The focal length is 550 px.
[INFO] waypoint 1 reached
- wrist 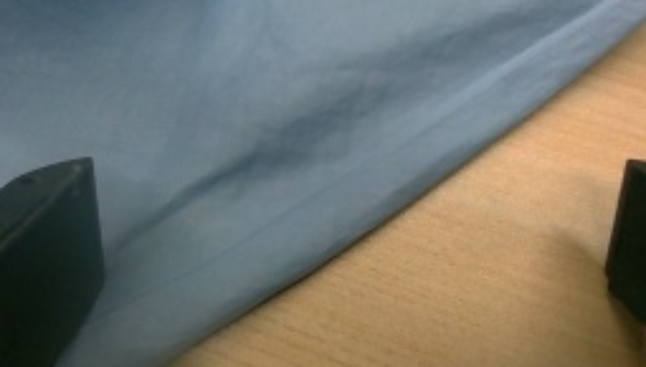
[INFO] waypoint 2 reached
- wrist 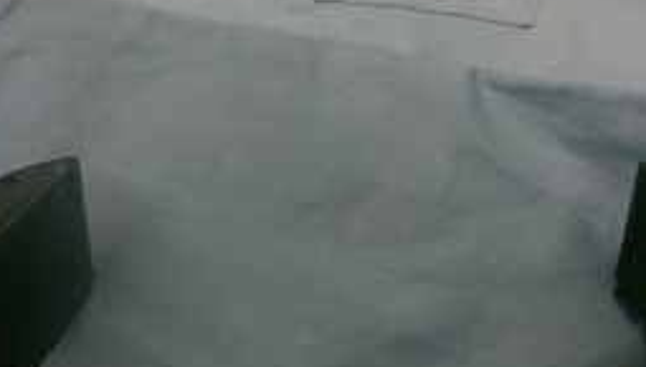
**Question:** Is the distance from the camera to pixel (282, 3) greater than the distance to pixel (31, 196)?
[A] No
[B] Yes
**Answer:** [B]

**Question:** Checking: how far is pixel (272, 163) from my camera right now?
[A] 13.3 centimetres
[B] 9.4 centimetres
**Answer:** [B]

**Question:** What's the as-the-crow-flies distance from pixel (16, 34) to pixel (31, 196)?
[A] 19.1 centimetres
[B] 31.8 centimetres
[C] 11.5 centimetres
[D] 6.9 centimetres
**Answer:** [D]

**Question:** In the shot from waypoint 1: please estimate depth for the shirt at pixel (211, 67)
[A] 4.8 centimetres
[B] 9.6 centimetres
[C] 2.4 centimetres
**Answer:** [B]

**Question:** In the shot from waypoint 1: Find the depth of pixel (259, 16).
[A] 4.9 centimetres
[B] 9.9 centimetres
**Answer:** [B]

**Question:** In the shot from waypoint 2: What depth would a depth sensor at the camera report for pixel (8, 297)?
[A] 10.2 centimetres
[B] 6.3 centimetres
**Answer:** [B]

